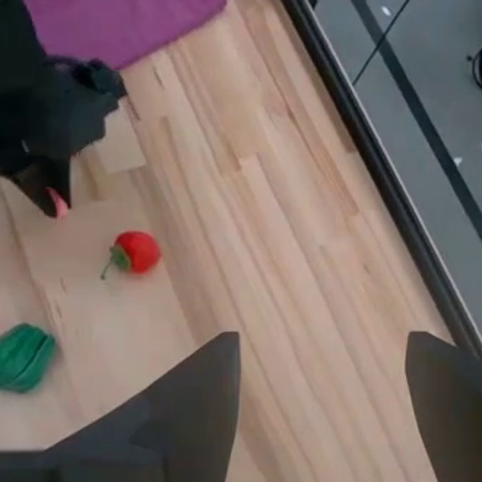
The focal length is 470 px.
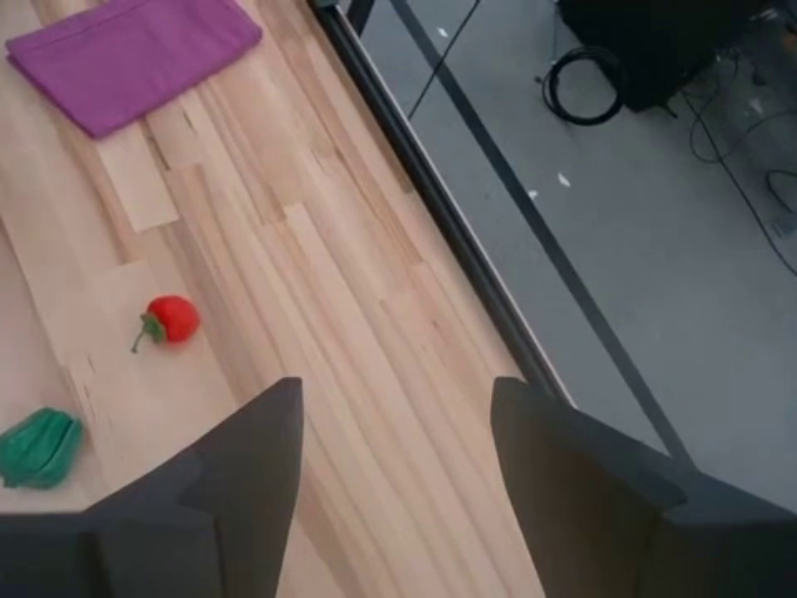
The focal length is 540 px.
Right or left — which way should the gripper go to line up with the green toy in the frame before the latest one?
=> Left.
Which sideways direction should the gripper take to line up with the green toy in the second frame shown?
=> Left.
